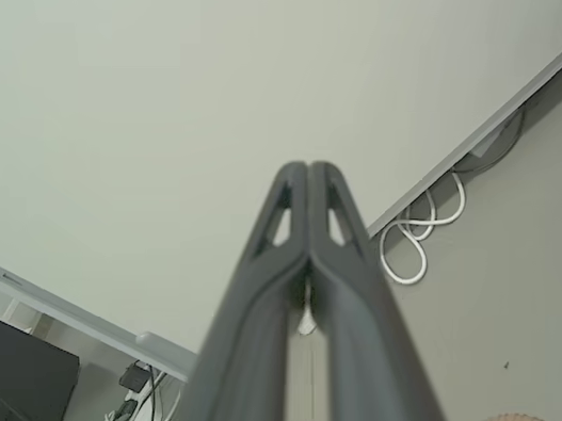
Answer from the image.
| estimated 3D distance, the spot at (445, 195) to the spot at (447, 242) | 98 mm |
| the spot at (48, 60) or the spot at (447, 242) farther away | The spot at (447, 242) |
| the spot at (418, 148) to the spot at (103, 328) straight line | 676 mm |
